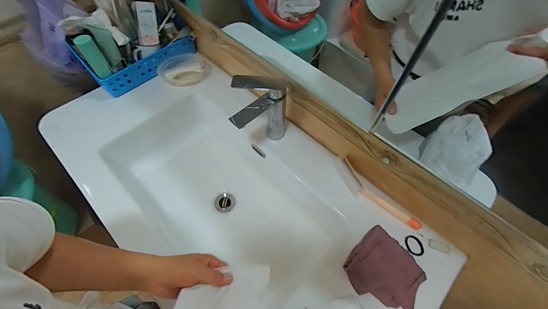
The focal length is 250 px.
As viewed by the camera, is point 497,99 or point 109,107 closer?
point 109,107

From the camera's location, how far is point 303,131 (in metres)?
0.708

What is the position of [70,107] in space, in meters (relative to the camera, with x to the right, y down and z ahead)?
(-0.550, -0.127, 0.684)

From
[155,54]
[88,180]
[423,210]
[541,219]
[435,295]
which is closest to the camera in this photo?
[435,295]

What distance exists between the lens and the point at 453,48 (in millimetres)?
530

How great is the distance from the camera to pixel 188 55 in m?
0.802

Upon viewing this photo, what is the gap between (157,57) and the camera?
745mm

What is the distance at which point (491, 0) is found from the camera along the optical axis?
0.460 m

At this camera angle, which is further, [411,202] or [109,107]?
[109,107]

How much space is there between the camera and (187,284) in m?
0.364

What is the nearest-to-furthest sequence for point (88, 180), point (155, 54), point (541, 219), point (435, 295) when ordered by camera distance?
point (435, 295) < point (88, 180) < point (155, 54) < point (541, 219)

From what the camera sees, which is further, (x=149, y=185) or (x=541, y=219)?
(x=541, y=219)

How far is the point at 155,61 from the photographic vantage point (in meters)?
0.750

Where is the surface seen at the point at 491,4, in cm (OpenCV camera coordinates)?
(39.9, -27.5, 46.4)

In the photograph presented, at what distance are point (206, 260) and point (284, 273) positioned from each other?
0.265 metres

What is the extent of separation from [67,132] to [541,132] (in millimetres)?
2079

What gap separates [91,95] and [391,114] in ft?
2.636

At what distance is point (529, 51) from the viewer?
1.466ft

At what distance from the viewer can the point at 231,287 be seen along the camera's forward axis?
373 mm

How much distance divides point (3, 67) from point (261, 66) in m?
0.685

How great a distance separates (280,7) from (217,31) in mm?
451

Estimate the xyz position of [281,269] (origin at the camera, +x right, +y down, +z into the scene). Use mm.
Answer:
(17, 274, 605)

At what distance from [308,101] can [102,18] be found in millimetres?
543
